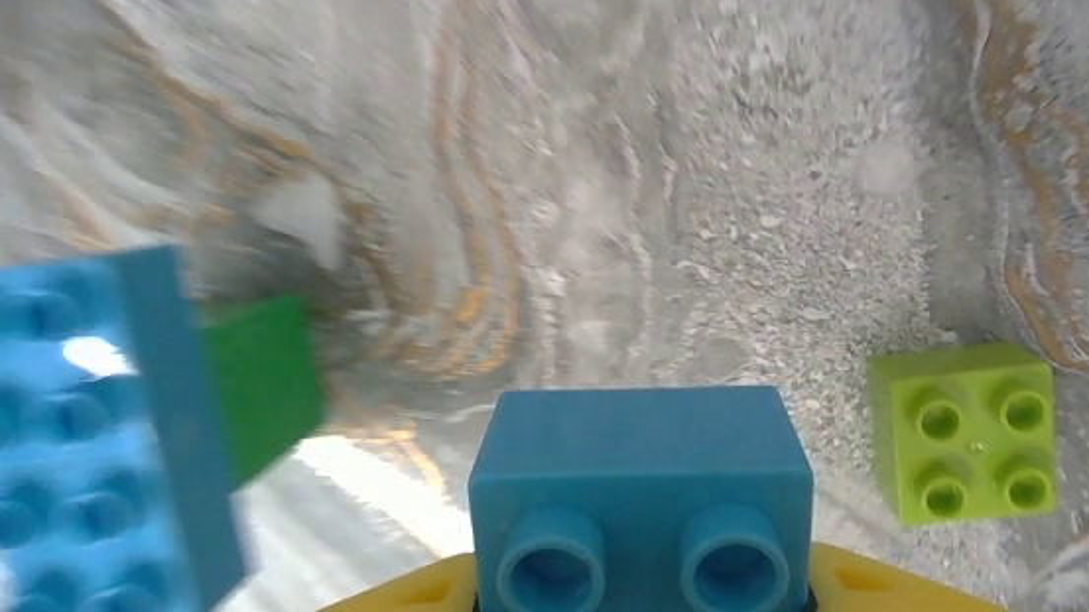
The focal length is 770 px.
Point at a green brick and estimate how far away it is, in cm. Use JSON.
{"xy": [266, 386], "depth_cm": 15.6}
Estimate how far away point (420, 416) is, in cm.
17.8
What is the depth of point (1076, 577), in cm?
17.7
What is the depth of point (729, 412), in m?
0.08
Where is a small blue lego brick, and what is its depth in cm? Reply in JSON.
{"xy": [640, 475], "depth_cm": 7.0}
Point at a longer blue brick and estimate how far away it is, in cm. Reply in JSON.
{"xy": [99, 455], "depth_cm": 11.9}
